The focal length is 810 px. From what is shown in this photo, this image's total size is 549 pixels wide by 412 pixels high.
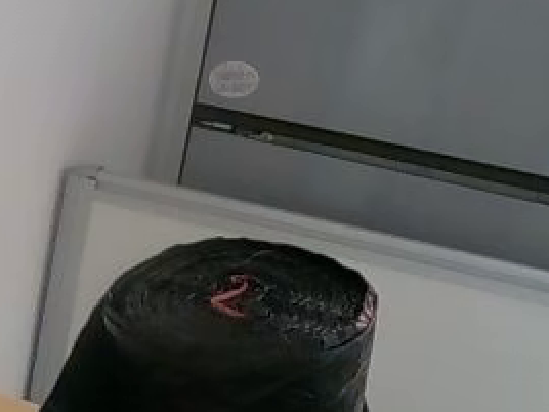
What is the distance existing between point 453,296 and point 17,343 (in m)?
0.457

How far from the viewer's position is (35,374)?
896 millimetres

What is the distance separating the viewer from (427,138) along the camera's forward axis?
3.871 feet

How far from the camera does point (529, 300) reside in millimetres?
823

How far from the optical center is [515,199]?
1163 mm

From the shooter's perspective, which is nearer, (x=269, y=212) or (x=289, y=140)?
(x=269, y=212)

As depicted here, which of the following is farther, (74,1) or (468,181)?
(468,181)

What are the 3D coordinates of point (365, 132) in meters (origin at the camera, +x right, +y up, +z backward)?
(0.129, 0.102, -1.192)

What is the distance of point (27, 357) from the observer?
867 millimetres

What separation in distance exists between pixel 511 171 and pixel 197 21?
48.5 cm

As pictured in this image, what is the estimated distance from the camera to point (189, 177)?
4.011 ft

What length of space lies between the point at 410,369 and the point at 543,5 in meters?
0.574

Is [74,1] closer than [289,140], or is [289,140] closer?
[74,1]

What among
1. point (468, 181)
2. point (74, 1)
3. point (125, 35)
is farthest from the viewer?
point (468, 181)

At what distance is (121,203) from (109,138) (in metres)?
0.124

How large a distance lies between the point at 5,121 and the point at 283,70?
55.8 centimetres

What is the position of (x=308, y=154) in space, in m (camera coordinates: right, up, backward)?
(0.048, 0.071, -1.199)

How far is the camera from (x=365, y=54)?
1.184 metres

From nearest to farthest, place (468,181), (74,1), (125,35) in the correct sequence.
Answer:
(74,1), (125,35), (468,181)

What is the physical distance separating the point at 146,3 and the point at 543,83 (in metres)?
0.547

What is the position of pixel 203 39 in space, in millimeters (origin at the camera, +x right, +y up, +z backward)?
(-102, 234, -1193)

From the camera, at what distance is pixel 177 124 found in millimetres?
1183

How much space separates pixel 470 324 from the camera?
2.734 feet
